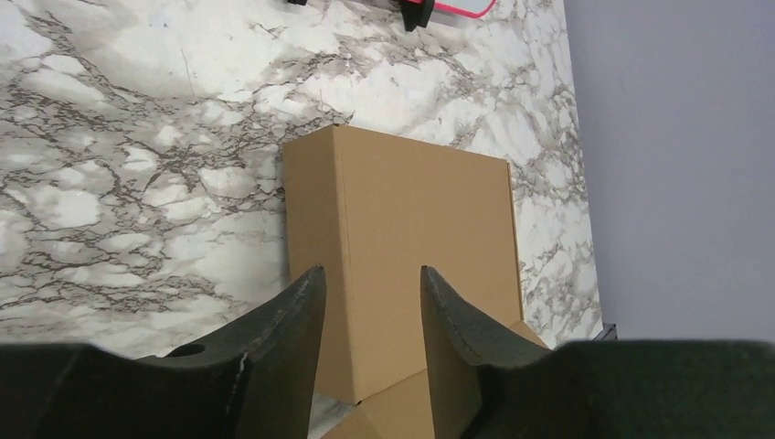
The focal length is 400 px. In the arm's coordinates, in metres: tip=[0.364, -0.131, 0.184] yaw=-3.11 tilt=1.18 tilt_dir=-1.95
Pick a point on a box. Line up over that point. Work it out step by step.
Box: pixel (411, 229)
Going straight down, the gripper lands at: (206, 277)
Error right in the image: about 0.127 m
Error up in the image: about 0.038 m
Image right, in the arm's axes = (cos(yaw), sin(yaw)) = (cos(-3.11), sin(-3.11)) = (-1.000, -0.032)
Image up, in the arm's axes = (-sin(yaw), cos(yaw)) = (0.032, -1.000)
Move = error right * image right + error up * image up = 0.127 * (-1.000, -0.032) + 0.038 * (0.032, -1.000) = (-0.126, -0.042) m
Target = tip + move = (0.364, -0.131) + (-0.126, -0.042) = (0.238, -0.173) m
Length of the move = sqrt((-0.126)^2 + (-0.042)^2) = 0.133 m
Lined up already (within 0.02 m)? 0.133 >= 0.02, so no
